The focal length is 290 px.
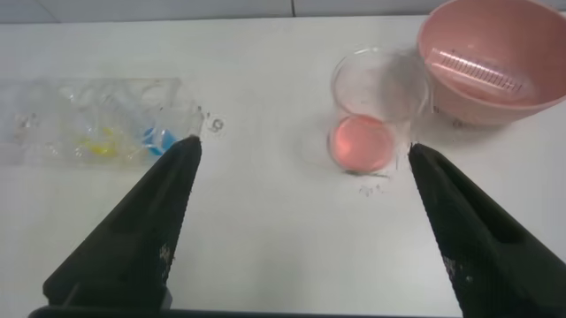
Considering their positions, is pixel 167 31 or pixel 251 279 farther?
pixel 167 31

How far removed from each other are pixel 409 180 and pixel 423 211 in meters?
0.035

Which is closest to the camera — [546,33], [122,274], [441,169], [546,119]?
[122,274]

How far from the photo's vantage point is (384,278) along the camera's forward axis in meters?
0.267

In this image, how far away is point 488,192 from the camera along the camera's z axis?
290mm

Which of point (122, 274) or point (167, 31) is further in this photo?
point (167, 31)

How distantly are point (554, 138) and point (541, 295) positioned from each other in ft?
1.131

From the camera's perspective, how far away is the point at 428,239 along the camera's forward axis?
0.277 m

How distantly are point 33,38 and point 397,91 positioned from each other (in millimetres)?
587

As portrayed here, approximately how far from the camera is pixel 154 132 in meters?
0.323

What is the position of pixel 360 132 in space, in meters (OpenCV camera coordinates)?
(0.092, -0.035, 0.332)

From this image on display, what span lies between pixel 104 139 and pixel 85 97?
0.374ft

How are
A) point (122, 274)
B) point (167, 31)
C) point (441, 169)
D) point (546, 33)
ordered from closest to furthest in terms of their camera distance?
point (122, 274)
point (441, 169)
point (546, 33)
point (167, 31)

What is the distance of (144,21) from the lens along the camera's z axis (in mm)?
463

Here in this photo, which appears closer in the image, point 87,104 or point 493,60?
point 493,60

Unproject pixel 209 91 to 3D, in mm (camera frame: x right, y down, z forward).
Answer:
(-96, -95, 385)

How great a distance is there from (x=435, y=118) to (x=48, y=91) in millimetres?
532

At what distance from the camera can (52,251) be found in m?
0.317

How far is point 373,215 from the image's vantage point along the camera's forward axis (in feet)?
0.961

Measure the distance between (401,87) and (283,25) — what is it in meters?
0.195

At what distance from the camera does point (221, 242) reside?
298 millimetres

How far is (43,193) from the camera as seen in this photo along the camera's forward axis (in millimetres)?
349

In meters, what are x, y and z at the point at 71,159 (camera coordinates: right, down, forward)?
(-0.268, -0.003, 0.364)
